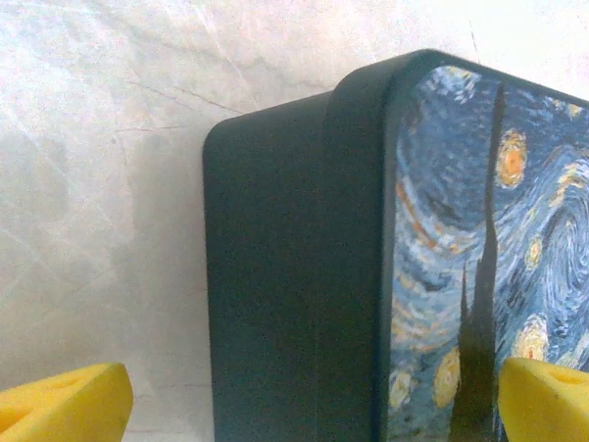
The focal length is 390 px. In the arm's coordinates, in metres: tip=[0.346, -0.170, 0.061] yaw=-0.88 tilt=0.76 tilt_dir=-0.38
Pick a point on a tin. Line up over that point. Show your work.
Tin: at (294, 294)
Where the gripper would land: (311, 382)
Offset right in the picture ≈ -0.007 m
Offset up in the picture ≈ 0.023 m
Picture right, in the arm's axes = (cos(yaw), sin(yaw)) = (cos(-0.88), sin(-0.88)) = (0.637, -0.771)
Picture up, in the arm's axes = (-sin(yaw), cos(yaw)) = (0.771, 0.637)
Move = offset right × picture right + offset up × picture up = -0.007 × (0.637, -0.771) + 0.023 × (0.771, 0.637) = (0.013, 0.020) m
Goal = tip + move = (0.346, -0.170) + (0.013, 0.020) = (0.359, -0.150) m
Distance to move = √(0.013² + 0.020²) = 0.024 m
Already lined up (within 0.02 m)? 0.024 ≥ 0.02, so no
